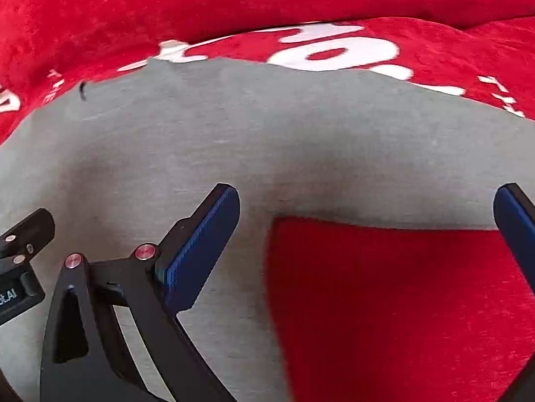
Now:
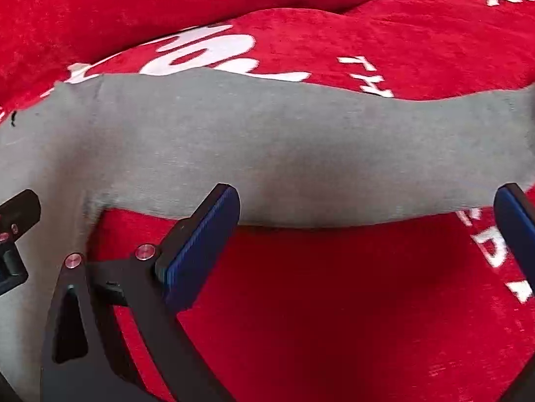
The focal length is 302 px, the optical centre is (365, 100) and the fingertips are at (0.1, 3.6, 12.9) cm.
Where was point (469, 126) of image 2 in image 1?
out of view
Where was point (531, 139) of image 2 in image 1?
out of view
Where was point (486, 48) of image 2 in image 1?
out of view
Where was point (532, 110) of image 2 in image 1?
out of view
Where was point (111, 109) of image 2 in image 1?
[243, 98]
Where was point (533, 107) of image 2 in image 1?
out of view
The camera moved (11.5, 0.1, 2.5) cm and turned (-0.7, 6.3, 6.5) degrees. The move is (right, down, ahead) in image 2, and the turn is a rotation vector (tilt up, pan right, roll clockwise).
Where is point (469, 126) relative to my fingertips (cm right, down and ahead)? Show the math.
Same point in image 1: out of view, so can't triangulate
Depth: about 22.5 cm
Right of the camera: about 8.1 cm
Down from the camera: about 2.0 cm
Offset = (right, down, depth) - fingertips = (8.1, 2.0, 22.5) - (0.1, 3.6, 12.9) = (8.0, -1.6, 9.6) cm
Between the fingers? no
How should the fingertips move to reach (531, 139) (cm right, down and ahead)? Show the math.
Same point in image 1: out of view, so can't triangulate
Depth: about 20.3 cm
Right of the camera: about 12.5 cm
Down from the camera: about 2.9 cm
Offset = (right, down, depth) - fingertips = (12.5, 2.9, 20.3) - (0.1, 3.6, 12.9) = (12.4, -0.7, 7.4) cm
Between the fingers? no
